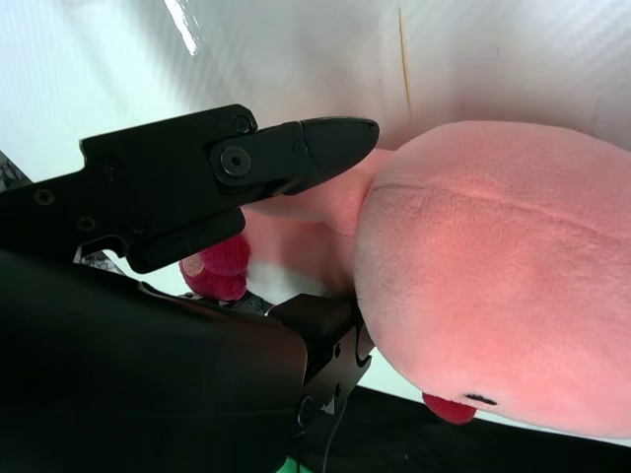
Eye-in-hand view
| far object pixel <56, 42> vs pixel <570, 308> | pixel <56, 42> |
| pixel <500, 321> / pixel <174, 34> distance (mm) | 173 |
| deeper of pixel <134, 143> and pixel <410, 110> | pixel <410, 110> |
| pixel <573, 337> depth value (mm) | 88 |
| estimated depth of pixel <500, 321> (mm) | 95 |
